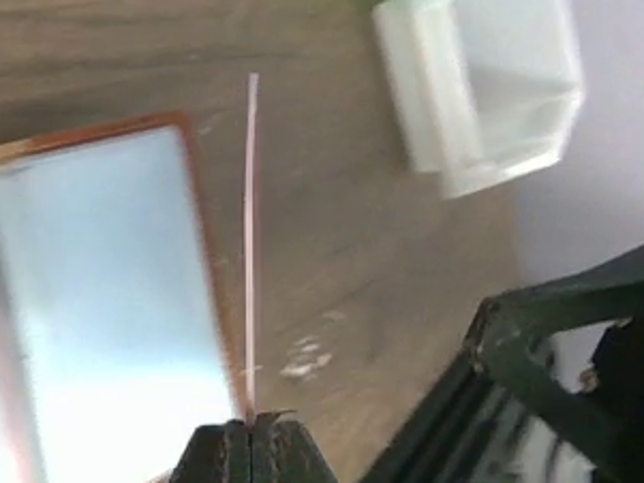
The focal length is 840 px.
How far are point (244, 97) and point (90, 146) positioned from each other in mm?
127

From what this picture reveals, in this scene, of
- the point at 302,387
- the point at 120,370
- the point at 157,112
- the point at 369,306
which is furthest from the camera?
the point at 369,306

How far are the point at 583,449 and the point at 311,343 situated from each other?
0.162 meters

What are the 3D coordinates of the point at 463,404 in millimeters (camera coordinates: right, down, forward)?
(83, 96, 519)

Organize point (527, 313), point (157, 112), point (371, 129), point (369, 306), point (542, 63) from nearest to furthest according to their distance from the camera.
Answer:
point (527, 313) < point (157, 112) < point (369, 306) < point (371, 129) < point (542, 63)

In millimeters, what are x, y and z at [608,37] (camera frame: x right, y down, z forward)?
(231, -166, 686)

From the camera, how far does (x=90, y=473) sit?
0.218 meters

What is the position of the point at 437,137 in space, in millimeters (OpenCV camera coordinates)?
(62, -57, 462)

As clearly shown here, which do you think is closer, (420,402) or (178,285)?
(178,285)

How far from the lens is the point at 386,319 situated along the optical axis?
17.40 inches

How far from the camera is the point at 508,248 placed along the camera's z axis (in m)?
0.677

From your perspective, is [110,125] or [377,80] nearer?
[110,125]

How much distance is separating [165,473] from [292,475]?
0.545 feet

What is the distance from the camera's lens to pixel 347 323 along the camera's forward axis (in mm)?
401

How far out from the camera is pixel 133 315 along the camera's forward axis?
0.736ft

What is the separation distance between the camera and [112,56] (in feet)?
0.864

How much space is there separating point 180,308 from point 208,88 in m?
0.110

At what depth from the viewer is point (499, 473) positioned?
0.542 m

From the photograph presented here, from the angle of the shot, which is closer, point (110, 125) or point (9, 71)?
point (9, 71)

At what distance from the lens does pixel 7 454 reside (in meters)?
0.195

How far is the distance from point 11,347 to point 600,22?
60.7 cm

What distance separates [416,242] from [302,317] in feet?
0.492

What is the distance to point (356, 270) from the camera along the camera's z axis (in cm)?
41.5
